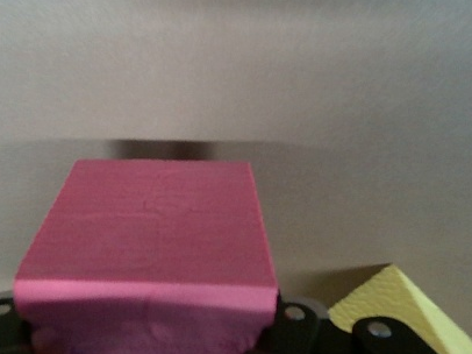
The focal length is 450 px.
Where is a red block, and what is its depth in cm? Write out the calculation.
Location: (144, 282)
Edges: (18, 273), (273, 273)
Size in pixels = 273 - 18 = 255 px
Real size ~ 6.1 cm
Distance = focal length * real size / size in pixels = 450 * 6.1 / 255 = 10.8 cm
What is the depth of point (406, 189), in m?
0.179
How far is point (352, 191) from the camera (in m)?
0.180
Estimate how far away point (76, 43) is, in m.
0.164
